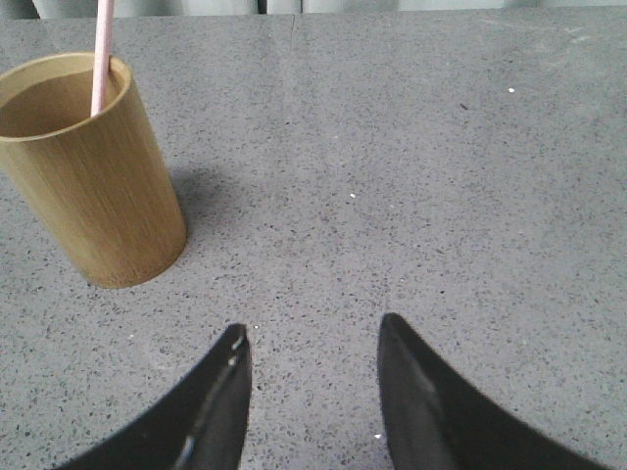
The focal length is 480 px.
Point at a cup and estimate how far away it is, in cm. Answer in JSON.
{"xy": [92, 175], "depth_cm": 25.1}
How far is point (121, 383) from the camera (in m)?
0.282
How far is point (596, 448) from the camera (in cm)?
24.9
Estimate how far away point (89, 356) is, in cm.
29.4
